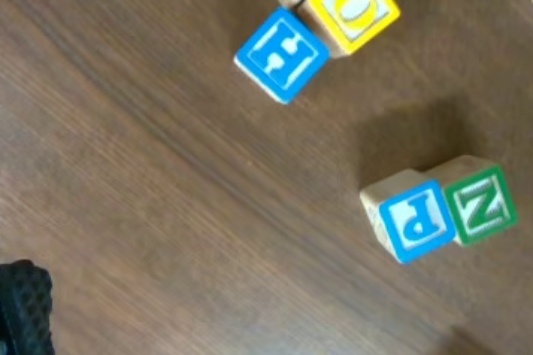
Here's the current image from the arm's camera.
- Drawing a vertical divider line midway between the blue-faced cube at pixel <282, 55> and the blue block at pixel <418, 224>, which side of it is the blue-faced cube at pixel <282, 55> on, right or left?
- Left.
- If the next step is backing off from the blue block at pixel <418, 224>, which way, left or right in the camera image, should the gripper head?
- Left.
